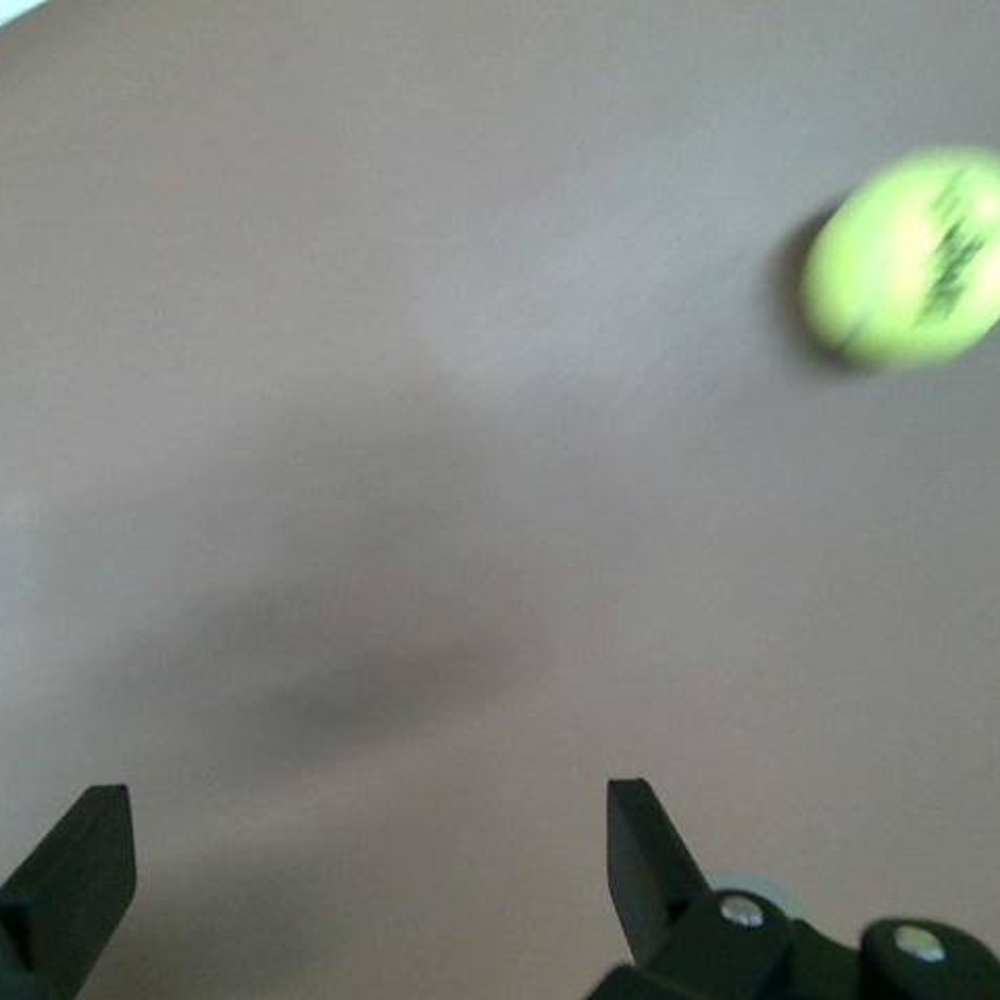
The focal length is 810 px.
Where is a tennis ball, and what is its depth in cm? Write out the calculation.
Pixel: (930, 251)
Edges: (852, 196), (996, 319)
Size in pixels = √((996 − 852)² + (319 − 196)²) = 189 px
Physical size ≈ 6.5 cm
Distance from the camera = focal length × physical size / size in pixels = 810 × 6.5 / 189 = 27.9 cm
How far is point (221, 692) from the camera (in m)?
0.367
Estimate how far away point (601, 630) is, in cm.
34.9
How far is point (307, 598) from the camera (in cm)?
35.7
